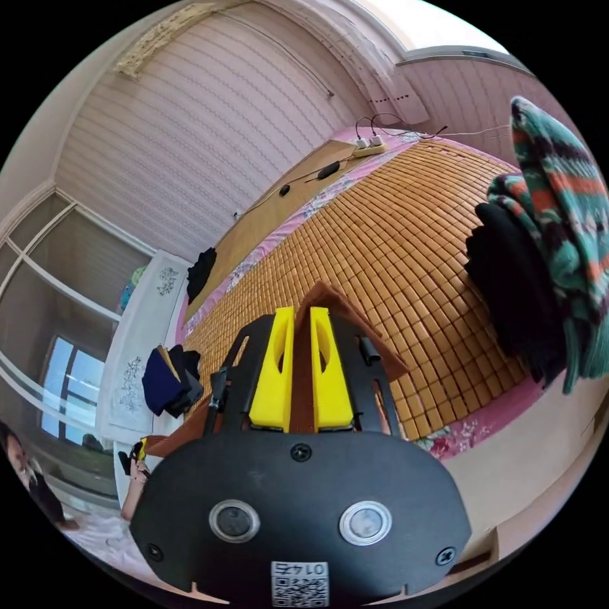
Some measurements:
d(the surface at 393,210, the surface at 192,258) (meters):
2.3
the surface at 373,257 to the surface at 264,200 straight line (meters):
1.4
foreground pick, the surface at 264,200 vs the surface at 181,281:
surface at 264,200
